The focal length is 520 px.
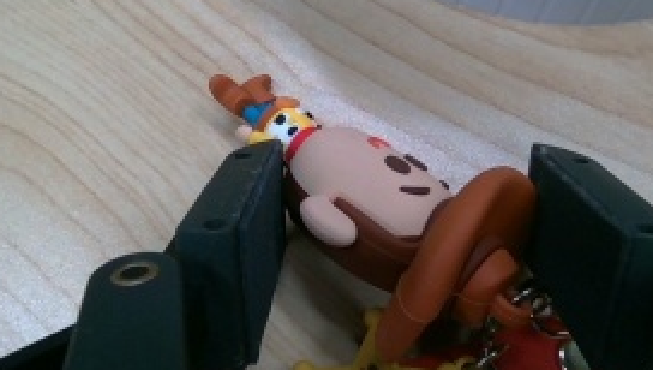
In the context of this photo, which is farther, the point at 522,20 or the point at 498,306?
the point at 522,20

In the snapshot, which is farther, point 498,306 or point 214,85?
point 214,85

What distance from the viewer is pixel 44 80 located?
127 mm

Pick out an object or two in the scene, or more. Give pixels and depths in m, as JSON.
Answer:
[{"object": "cartoon cowboy keychain", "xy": [370, 203], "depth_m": 0.081}]

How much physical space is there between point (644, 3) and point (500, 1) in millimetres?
35

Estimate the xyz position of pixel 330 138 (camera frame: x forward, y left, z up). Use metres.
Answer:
(0.090, -0.001, 0.008)

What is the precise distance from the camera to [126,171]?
0.12 meters

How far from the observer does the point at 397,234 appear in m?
0.08

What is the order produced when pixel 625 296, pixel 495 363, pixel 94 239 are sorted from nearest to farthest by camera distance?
pixel 625 296
pixel 495 363
pixel 94 239

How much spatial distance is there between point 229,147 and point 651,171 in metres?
0.10

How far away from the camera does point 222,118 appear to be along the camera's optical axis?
12.2 cm

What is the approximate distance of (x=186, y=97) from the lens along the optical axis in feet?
0.41

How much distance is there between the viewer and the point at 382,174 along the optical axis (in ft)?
0.27

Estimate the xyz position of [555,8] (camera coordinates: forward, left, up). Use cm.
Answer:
(12.2, -5.6, 4.3)

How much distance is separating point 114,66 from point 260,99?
0.159 ft

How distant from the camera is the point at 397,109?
0.12 meters

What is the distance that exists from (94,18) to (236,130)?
5.2cm

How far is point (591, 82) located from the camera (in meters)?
0.12
